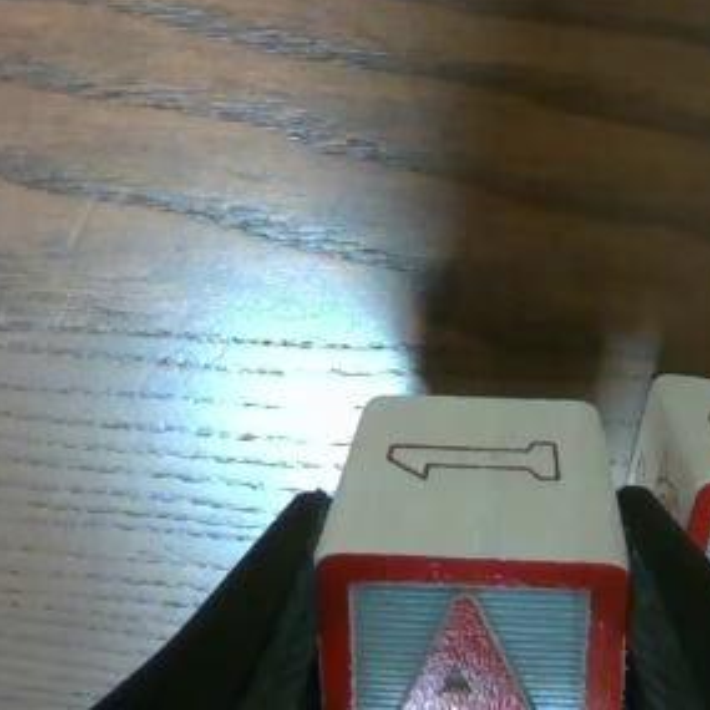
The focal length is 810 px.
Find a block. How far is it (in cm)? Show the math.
Position in the image: (474, 544)
Edge pixels: (317, 554), (626, 554)
Span in the image = 626 − 317 = 309 px
Actual span ≈ 2.9 cm
Distance = focal length × actual span / span in the image = 810 × 2.9 / 309 = 7.6 cm
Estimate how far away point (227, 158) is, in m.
0.114
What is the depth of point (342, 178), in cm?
11.4
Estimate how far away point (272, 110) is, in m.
0.112
